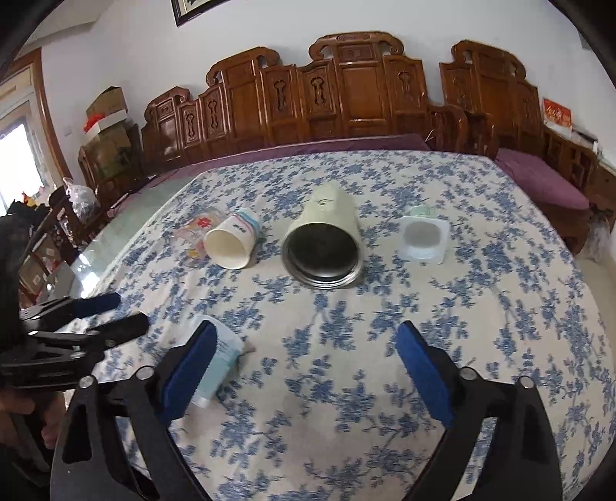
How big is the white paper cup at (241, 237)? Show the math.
Actual span ≈ 9.5 cm
Opposite edges: (212, 260), (261, 223)
Apparent span = √((261 - 212)² + (260 - 223)²) = 61 px
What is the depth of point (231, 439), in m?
0.164
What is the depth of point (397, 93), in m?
0.954
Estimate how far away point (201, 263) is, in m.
0.368
